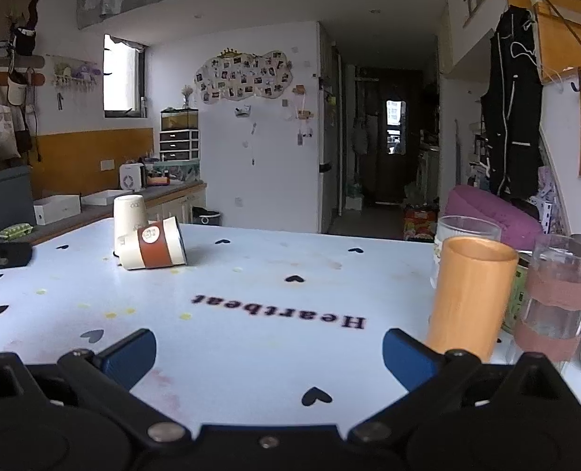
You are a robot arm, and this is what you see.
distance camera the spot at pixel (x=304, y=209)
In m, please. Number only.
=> 3.02
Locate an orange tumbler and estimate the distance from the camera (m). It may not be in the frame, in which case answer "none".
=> (x=471, y=297), 0.25 meters
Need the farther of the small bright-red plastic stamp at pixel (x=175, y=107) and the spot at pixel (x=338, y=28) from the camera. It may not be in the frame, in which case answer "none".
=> none
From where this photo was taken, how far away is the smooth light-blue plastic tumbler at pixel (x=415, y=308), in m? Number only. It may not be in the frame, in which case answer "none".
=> none
